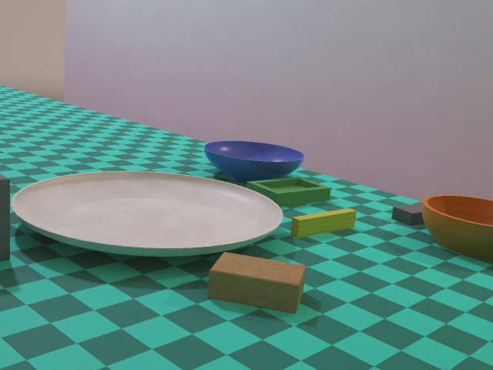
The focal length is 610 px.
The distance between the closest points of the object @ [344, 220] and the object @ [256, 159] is 14 cm.
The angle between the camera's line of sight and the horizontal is 14°.
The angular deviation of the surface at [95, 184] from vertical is 64°.
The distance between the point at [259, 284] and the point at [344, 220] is 22 cm.
